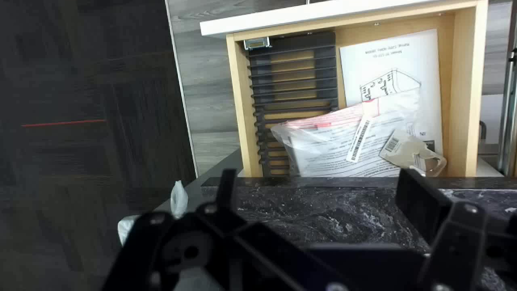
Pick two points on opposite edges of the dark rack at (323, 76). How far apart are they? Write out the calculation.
Actual span ≈ 15.0 cm
Edges: (254, 108), (337, 99)
Span in the image = √((337 - 254)² + (108 - 99)²) = 83 px
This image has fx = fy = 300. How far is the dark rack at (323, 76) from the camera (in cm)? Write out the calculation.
Distance = focal length · actual span / span in the image = 300 · 15.0 / 83 = 54.2 cm
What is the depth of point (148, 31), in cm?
140.1
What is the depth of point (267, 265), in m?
0.080
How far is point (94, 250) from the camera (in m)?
1.921
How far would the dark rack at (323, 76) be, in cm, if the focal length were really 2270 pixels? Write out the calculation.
Distance = focal length · actual span / span in the image = 2270 · 15.0 / 83 = 410.2 cm
